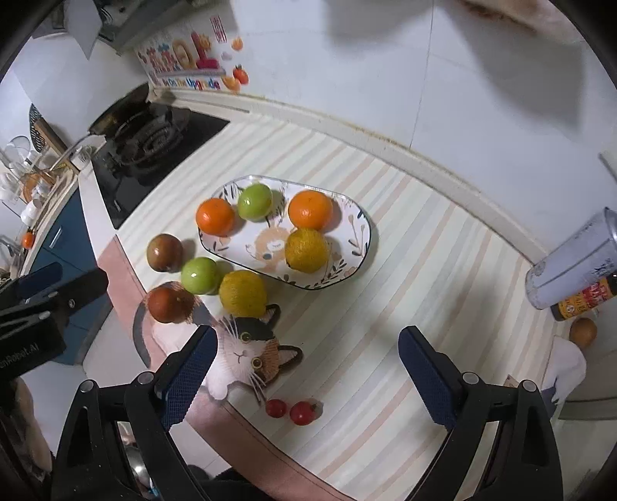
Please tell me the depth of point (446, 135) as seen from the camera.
Depth: 28.4 cm.
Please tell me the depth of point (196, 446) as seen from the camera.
Depth: 85.7 cm.
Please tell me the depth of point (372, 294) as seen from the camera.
Depth: 31.9 cm.
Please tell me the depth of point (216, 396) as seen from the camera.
Depth: 28.2 cm.
